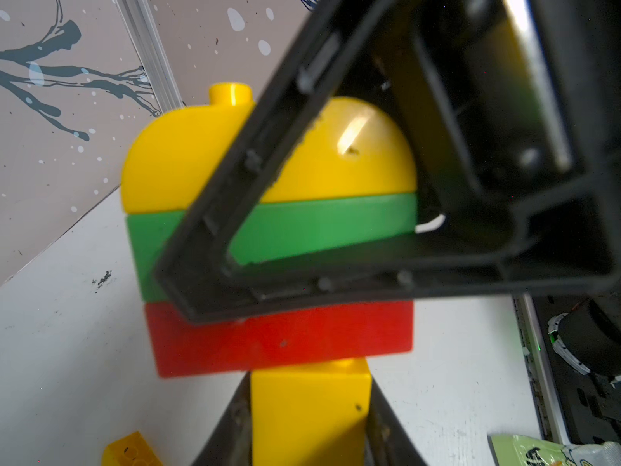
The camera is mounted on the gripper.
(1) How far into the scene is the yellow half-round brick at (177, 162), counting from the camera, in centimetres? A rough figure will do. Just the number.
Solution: 5
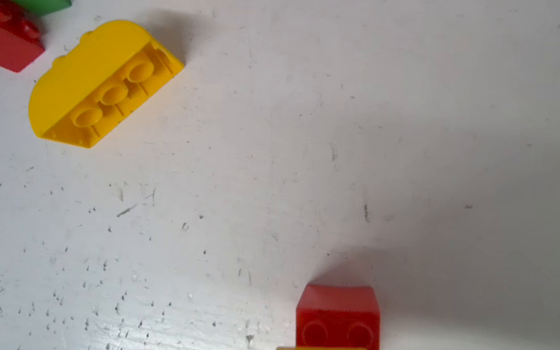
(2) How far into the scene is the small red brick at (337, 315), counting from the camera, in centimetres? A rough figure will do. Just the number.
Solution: 13
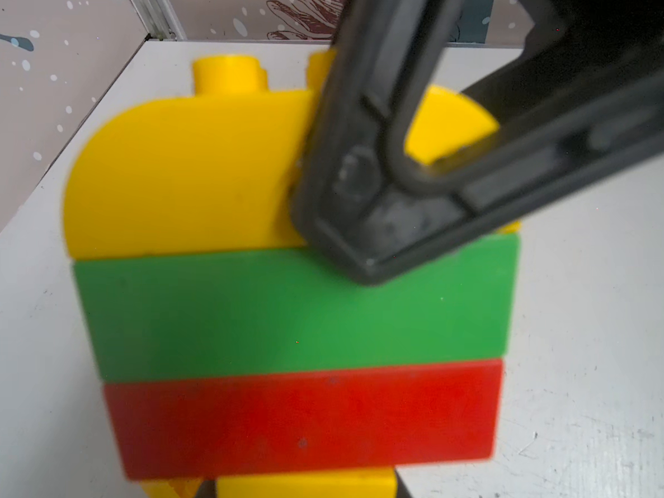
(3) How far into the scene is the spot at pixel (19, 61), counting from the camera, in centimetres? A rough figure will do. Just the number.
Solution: 44
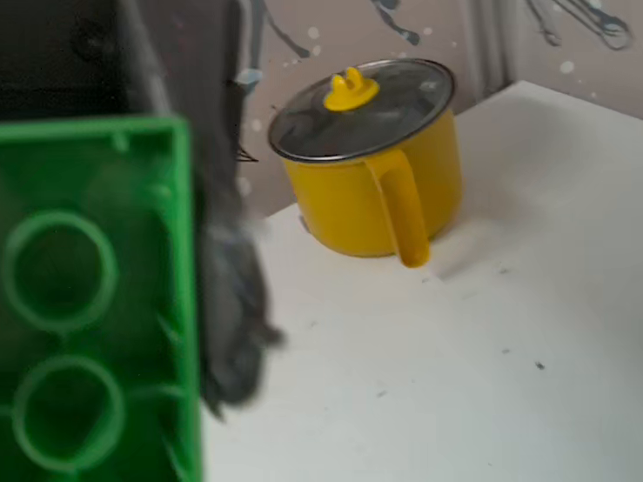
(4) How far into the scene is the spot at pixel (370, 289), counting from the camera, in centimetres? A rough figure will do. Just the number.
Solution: 60
